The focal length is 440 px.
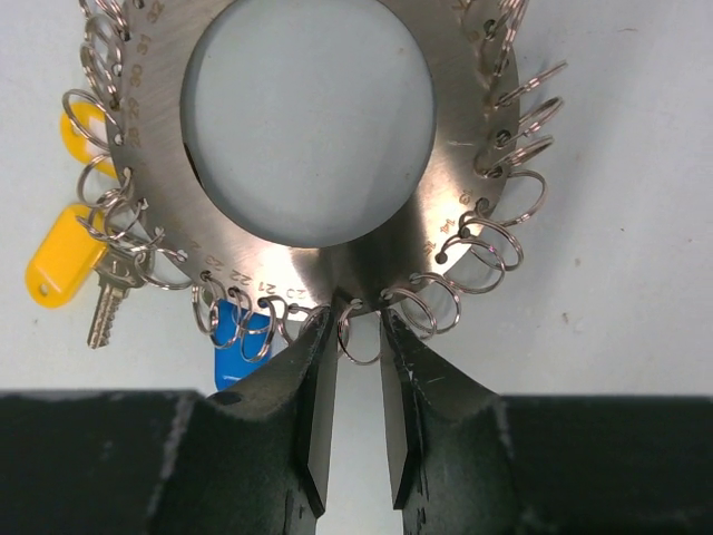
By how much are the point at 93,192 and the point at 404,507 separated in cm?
16.4

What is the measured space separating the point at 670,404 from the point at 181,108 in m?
0.166

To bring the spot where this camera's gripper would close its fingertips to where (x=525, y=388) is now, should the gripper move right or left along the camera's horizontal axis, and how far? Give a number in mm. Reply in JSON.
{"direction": "right", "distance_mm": 63}

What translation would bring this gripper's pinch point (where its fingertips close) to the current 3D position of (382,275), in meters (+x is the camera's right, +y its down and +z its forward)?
(0.009, -0.015, 0.008)

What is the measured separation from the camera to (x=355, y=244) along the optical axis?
156 mm

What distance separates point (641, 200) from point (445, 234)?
67mm

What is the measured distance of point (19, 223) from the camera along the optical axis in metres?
0.175

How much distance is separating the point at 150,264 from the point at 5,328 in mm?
78

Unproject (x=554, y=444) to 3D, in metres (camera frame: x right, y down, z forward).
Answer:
(0.014, 0.013, 0.032)

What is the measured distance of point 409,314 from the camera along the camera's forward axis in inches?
6.34

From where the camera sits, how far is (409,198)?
0.496ft

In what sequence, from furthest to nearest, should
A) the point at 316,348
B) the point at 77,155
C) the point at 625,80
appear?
the point at 77,155
the point at 625,80
the point at 316,348

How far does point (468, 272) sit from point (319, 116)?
0.252 ft

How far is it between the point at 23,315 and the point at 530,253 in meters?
0.208

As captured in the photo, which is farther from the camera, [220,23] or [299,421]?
[220,23]

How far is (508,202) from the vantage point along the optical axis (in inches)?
5.94

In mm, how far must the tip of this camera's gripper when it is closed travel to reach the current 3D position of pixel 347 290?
15

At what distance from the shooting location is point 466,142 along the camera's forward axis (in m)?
0.146

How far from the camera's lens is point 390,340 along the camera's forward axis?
0.113 metres

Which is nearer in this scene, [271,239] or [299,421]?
[299,421]

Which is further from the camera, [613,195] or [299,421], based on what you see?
[613,195]

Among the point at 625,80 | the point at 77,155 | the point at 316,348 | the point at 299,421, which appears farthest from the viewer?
the point at 77,155

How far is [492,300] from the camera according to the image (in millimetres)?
159

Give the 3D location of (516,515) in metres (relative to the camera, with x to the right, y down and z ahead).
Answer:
(0.011, 0.017, 0.031)

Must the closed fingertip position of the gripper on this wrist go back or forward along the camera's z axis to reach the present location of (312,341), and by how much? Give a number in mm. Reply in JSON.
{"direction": "back", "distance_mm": 39}

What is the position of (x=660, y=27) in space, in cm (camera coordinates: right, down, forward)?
(9.4, -7.6, 13.5)

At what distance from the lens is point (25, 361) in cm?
18.9
